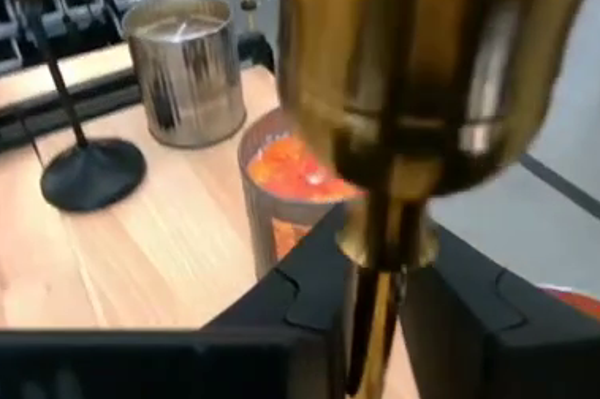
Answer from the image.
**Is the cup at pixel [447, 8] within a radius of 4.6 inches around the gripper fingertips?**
Yes

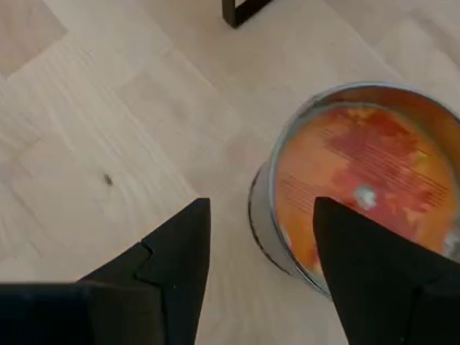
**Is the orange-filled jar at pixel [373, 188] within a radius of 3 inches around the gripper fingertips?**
Yes

